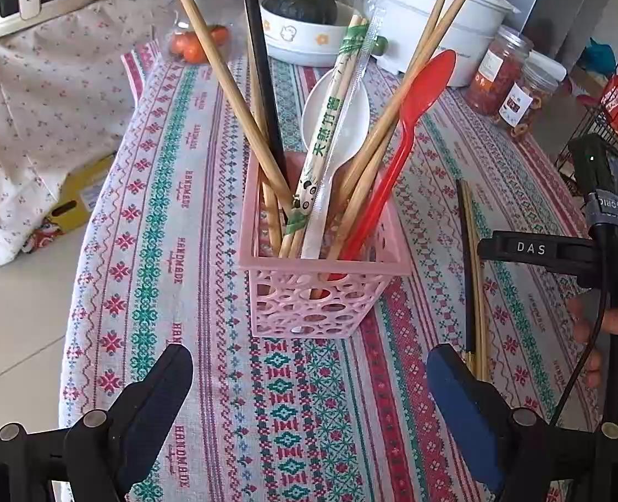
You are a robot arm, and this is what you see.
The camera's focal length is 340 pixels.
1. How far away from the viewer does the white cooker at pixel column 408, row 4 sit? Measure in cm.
36.0 cm
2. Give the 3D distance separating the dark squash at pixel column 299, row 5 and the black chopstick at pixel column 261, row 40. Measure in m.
0.334 m
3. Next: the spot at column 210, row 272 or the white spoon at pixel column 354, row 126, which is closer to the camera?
the white spoon at pixel column 354, row 126
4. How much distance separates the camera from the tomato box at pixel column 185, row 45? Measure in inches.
15.1 in
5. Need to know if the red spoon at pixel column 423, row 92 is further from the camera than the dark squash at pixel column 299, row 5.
no
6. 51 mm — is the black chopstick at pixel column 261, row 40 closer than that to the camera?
no
